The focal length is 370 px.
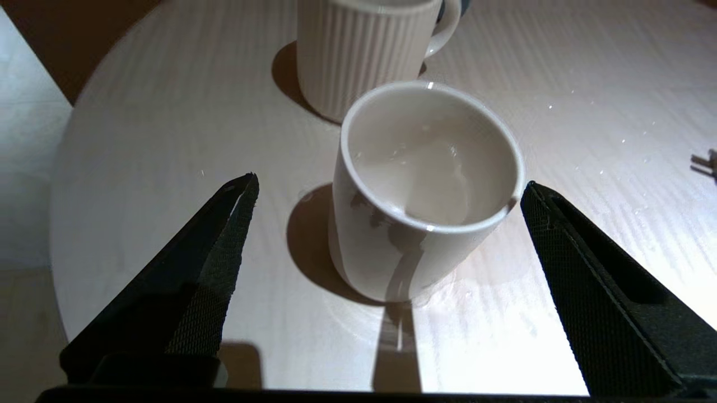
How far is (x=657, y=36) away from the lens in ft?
1.51

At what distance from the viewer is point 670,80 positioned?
15.96 inches

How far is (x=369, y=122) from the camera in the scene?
0.17 meters

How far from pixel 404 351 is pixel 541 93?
292mm

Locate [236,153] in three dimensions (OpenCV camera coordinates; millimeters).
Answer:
(-91, -39, 268)

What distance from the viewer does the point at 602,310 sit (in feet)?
0.28

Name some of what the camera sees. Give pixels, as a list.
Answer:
- cup [392,247]

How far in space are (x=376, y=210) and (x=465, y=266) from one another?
13.2 cm

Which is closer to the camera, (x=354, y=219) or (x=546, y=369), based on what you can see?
(x=354, y=219)

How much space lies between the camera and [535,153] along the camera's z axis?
31.1cm

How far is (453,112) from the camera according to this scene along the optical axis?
0.581 feet

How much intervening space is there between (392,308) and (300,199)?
96mm

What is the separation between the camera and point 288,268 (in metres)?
0.23

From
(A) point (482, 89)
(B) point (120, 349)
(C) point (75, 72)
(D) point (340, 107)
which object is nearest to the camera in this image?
(B) point (120, 349)

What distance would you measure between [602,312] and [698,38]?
1.954 feet

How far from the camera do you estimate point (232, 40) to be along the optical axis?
338mm

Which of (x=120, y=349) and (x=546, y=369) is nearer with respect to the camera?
(x=120, y=349)

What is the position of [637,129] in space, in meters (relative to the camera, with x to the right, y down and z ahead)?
(0.268, -0.075, 0.348)
